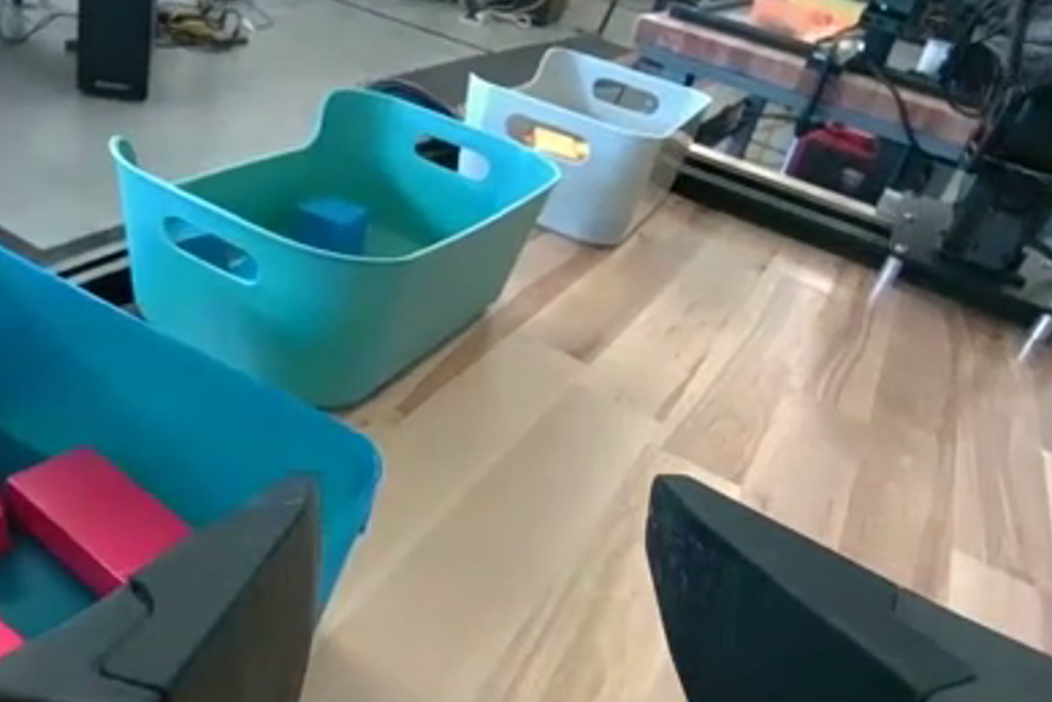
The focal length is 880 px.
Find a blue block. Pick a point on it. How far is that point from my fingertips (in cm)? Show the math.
Where the fingertips would meet: at (503, 520), depth ~ 11.0 cm
Blue block: at (326, 218), depth ~ 45.0 cm
Ahead = object depth - fingertip depth = 45.0 - 11.0 = 34.0 cm
Right of the fingertips ~ -5.9 cm
Down from the fingertips ~ -9.5 cm
Straight-line distance = sqrt(ahead**2 + right**2 + down**2) = sqrt(34.0**2 + (-5.9)**2 + (-9.5)**2) = 35.8 cm
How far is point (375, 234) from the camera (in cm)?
50.4
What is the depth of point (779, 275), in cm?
60.9
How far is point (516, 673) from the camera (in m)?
0.269
